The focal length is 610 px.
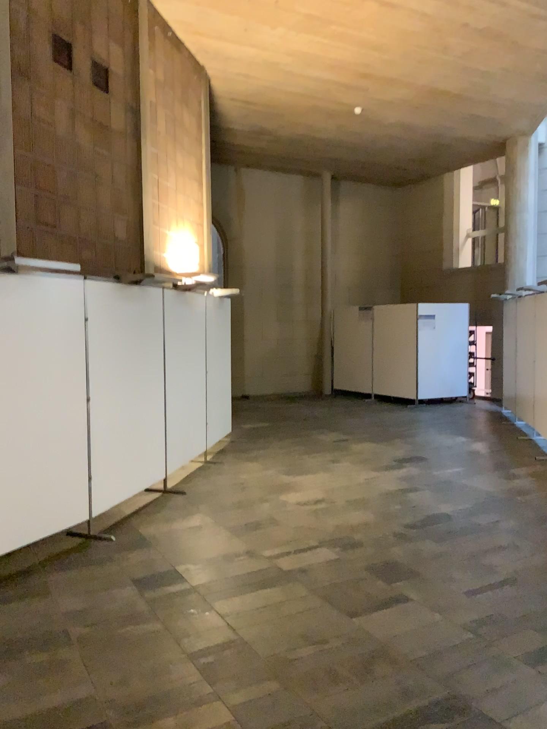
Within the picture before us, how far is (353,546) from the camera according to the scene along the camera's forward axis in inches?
164

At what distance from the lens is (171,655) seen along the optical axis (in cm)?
286

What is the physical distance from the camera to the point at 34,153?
4.35m

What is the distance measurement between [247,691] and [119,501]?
2618 millimetres

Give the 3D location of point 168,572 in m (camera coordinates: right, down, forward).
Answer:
(-0.65, 1.34, 3.76)

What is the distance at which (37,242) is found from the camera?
439 centimetres

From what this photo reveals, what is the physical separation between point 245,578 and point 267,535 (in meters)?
0.72

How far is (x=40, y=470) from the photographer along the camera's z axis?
4.12 m

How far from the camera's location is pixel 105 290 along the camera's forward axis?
15.5 ft

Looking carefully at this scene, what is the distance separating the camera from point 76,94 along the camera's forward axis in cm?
489

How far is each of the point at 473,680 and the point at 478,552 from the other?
4.86 ft

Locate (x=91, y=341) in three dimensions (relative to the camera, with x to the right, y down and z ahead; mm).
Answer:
(-1367, -111, 4566)

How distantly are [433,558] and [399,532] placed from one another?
474 millimetres

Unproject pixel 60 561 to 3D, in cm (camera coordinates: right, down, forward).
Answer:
(-138, 133, 393)

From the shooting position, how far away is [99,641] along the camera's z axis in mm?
2992

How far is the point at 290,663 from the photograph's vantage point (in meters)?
2.80

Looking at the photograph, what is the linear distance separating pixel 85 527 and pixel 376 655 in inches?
98.0
